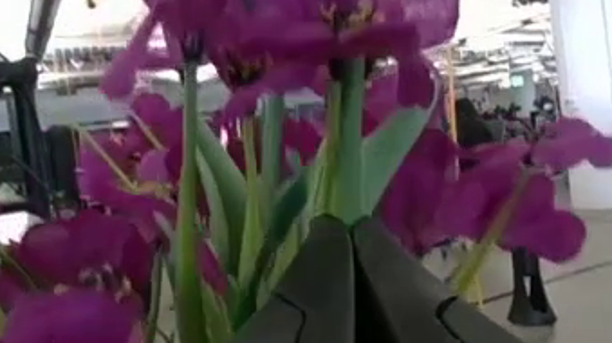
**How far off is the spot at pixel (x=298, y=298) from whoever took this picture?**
Around 2.9 in

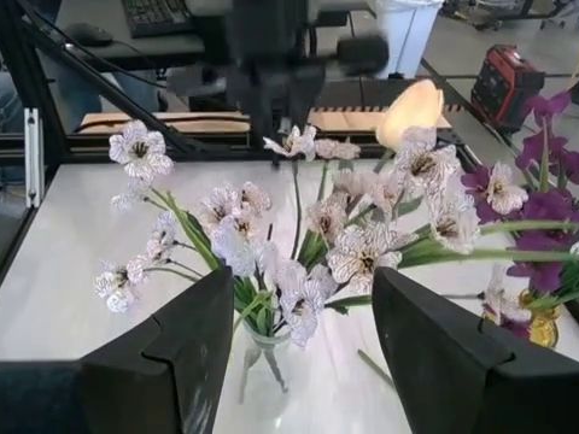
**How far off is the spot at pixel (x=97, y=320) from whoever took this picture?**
Around 17.8 in

